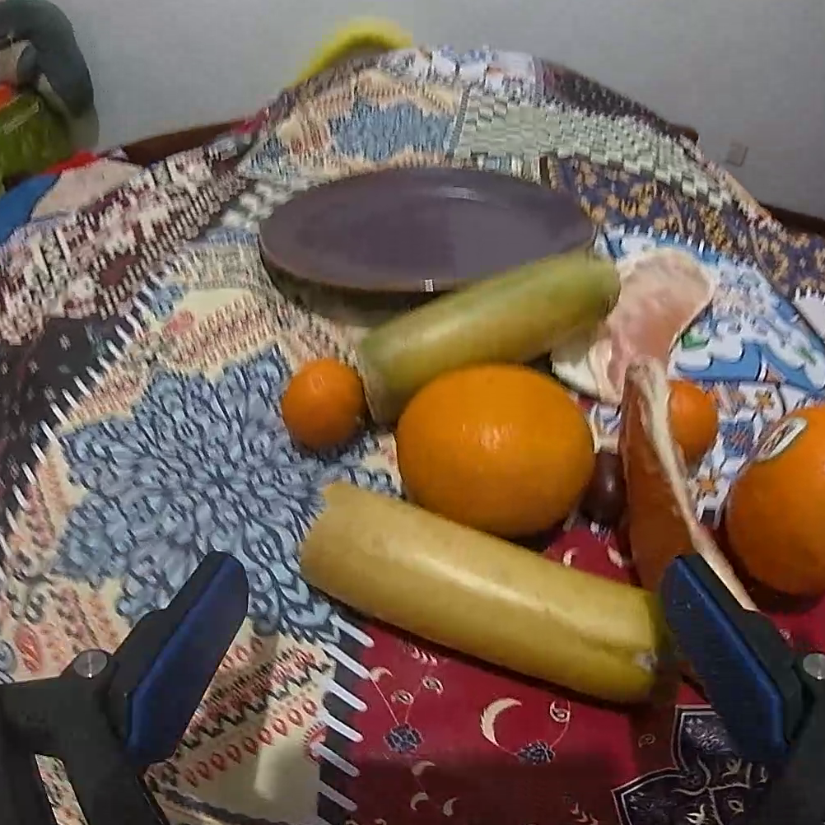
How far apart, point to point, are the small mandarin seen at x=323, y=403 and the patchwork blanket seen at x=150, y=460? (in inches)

2.8 inches.

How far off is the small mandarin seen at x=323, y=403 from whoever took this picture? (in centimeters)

17.1 centimeters.

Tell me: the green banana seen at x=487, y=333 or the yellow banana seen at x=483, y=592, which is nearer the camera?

The yellow banana.

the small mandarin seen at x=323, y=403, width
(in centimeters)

3.0 centimeters.

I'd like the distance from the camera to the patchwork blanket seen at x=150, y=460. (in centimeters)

16.3 centimeters.

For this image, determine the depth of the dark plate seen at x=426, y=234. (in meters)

0.277 meters.

